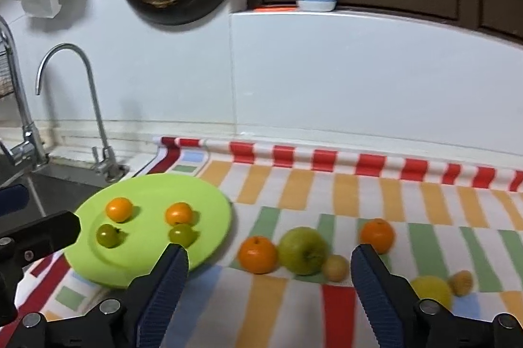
> How wide must the gripper open to fit around the green apple-like fruit at column 303, row 249?
About 48 millimetres.
> how far is it the green apple-like fruit at column 303, row 249 to the yellow-green fruit at column 435, row 288
About 129 millimetres.
